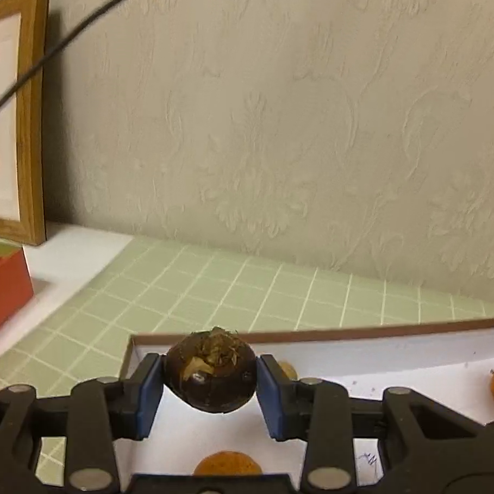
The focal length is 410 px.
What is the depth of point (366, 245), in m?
0.435
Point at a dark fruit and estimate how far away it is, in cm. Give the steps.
Position in the image: (210, 370)
Opposite edges: (176, 344), (250, 398)
Span in pixels = sqrt((250 - 176)^2 + (398 - 344)^2) = 92 px
Actual span ≈ 3.4 cm
Depth = focal length * actual span / span in pixels = 410 * 3.4 / 92 = 15.2 cm
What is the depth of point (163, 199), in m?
0.507
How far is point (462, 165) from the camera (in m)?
0.352
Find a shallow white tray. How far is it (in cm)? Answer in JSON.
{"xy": [445, 361], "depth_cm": 29.4}
